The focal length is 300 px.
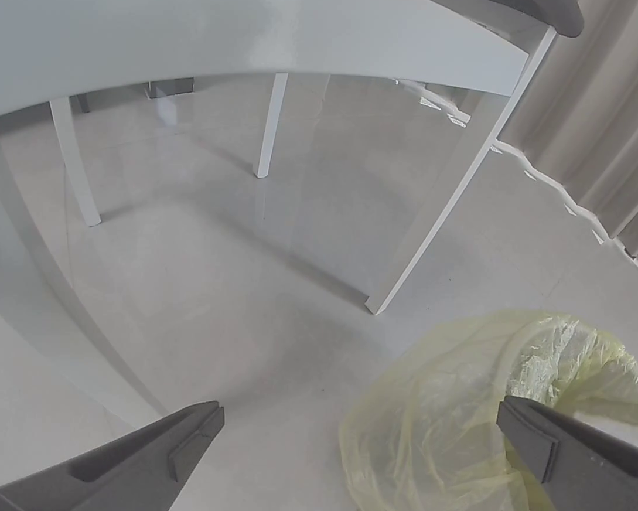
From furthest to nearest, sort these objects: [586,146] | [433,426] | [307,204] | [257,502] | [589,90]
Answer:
[586,146] → [589,90] → [307,204] → [257,502] → [433,426]

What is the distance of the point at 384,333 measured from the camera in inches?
17.78

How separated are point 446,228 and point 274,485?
0.609 m

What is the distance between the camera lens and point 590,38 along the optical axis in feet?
2.386

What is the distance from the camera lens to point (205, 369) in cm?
36.3

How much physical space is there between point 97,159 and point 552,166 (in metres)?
1.542

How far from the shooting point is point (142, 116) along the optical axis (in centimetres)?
70.4

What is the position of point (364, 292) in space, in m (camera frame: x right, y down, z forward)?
(0.075, 0.061, 0.497)

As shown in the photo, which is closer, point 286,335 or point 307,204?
point 286,335

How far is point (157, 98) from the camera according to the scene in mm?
785

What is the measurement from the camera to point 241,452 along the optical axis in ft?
1.009

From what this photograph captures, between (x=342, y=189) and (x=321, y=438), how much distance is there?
1.648ft

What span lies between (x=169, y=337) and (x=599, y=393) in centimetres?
50.0

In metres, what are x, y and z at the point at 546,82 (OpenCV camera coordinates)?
(0.907, -0.714, 0.927)

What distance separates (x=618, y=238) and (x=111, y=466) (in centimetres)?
156.1

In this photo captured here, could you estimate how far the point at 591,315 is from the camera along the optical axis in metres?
0.594

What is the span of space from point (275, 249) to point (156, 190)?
26.5cm

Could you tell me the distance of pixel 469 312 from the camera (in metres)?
0.516

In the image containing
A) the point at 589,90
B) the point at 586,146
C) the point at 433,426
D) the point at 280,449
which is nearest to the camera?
the point at 433,426

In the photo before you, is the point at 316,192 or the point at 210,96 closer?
the point at 316,192

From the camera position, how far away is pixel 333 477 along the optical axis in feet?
1.013

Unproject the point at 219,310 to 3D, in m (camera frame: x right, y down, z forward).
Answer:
(-0.140, 0.077, 0.420)

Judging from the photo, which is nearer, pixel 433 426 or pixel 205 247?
pixel 433 426
